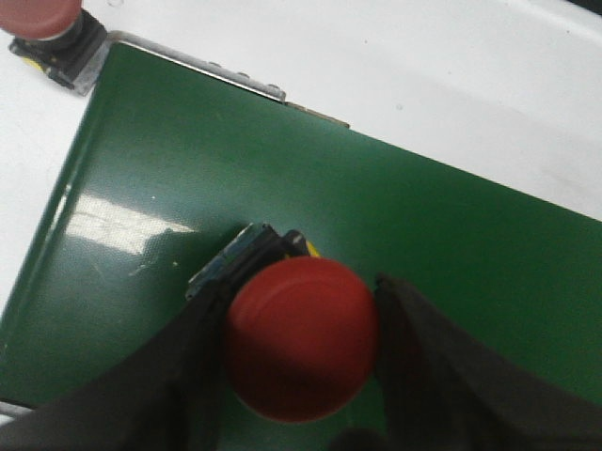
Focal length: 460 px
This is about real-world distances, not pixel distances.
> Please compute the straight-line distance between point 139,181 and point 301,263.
Approx. 11 centimeters.
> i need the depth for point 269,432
Approx. 20 centimeters.
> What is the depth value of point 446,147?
Approx. 30 centimeters.
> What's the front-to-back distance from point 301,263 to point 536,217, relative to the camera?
Approx. 12 centimeters.
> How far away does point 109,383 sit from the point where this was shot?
Approx. 7 centimeters.
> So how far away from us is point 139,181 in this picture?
Approx. 19 centimeters.
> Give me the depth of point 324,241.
Approx. 21 centimeters.
